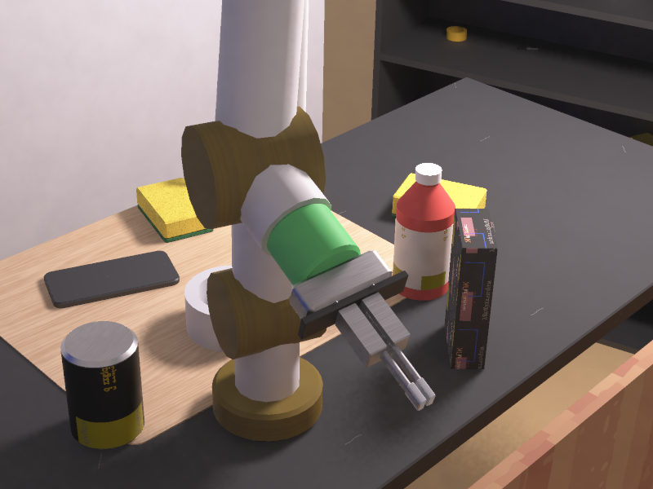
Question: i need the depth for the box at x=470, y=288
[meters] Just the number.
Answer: 1.24

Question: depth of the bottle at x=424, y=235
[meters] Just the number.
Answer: 1.36

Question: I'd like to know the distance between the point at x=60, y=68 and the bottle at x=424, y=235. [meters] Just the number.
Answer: 0.71

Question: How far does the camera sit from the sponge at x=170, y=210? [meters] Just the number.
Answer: 1.51

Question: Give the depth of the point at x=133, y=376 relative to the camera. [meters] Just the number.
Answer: 1.14

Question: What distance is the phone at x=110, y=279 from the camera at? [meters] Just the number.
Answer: 1.42

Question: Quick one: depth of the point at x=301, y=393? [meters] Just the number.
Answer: 1.20

